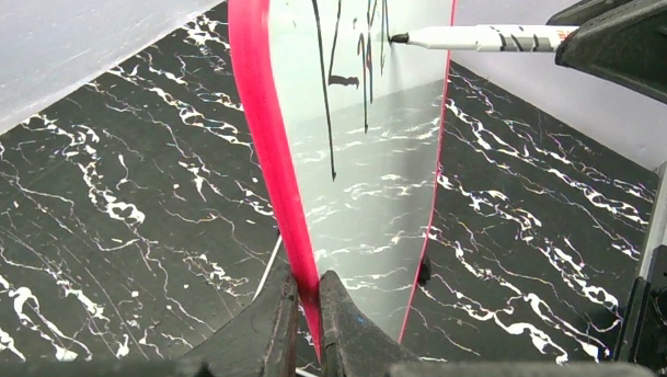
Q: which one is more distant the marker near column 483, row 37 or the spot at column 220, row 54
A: The spot at column 220, row 54
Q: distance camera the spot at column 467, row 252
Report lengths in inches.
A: 22.1in
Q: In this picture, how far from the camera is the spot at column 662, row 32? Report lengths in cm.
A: 19.0cm
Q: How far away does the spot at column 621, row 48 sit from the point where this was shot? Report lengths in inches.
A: 7.6in
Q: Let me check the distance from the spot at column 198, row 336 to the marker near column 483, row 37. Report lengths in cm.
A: 36.6cm
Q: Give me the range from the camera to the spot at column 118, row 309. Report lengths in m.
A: 0.433m
